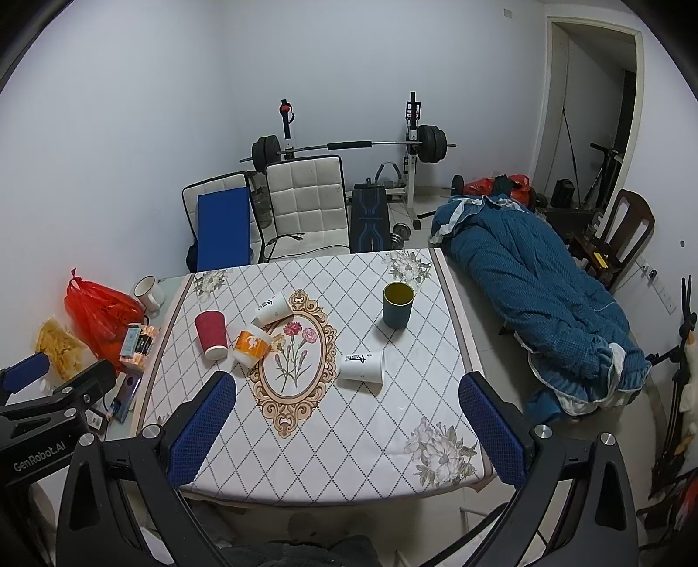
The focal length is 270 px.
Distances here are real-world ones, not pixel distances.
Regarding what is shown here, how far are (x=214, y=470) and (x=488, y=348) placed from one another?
1.448 meters

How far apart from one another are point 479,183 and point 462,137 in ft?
1.540

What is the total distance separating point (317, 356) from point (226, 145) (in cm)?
191.3

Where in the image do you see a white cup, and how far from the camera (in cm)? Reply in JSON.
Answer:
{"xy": [362, 367], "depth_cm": 53.9}

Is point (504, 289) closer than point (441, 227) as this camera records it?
Yes

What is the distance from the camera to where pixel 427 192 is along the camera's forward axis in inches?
98.68

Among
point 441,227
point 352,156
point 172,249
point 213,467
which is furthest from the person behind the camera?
point 352,156

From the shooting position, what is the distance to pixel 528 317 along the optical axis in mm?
1044

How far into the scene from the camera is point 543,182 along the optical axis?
2.268 metres

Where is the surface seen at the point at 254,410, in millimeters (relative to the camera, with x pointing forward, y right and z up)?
(542, -207, -257)

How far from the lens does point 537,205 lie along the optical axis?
2.290 meters

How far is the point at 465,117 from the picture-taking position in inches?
73.43

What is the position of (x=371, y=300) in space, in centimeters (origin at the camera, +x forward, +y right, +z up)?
(73.2, 7.0, -1.1)

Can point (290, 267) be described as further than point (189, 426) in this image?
Yes

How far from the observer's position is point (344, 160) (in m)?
2.197

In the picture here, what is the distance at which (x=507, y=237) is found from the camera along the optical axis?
1.430m

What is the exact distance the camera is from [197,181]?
138.0 centimetres

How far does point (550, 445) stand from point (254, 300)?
783mm
